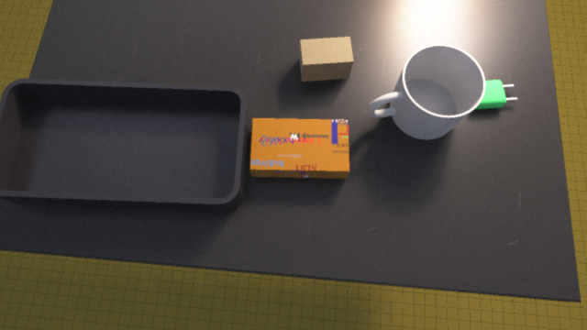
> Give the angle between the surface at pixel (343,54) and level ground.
0 deg
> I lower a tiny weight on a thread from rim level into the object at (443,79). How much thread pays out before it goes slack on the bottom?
72 millimetres
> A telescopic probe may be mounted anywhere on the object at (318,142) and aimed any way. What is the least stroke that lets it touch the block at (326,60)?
67 millimetres
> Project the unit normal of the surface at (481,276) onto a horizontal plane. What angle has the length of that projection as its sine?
0 deg
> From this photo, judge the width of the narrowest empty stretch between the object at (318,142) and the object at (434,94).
24 millimetres
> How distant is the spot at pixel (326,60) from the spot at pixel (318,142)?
105 millimetres
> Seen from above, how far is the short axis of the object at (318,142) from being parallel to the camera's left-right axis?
89 deg
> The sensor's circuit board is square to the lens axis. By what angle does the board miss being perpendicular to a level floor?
72 deg
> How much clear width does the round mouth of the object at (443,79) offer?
90 millimetres
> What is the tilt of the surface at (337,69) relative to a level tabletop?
90 deg
